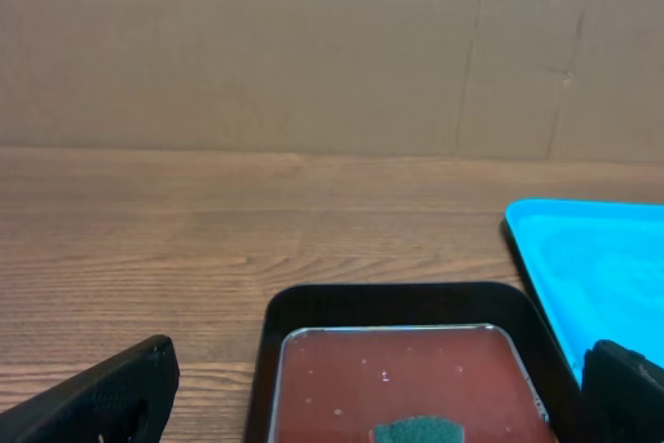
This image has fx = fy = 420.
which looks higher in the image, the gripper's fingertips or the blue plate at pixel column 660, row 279 The blue plate at pixel column 660, row 279.
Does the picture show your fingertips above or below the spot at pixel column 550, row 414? Above.
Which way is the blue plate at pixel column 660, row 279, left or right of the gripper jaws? Right.
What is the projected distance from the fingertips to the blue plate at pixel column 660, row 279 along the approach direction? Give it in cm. 25.8 centimetres.
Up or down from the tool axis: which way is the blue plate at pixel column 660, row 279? Down.
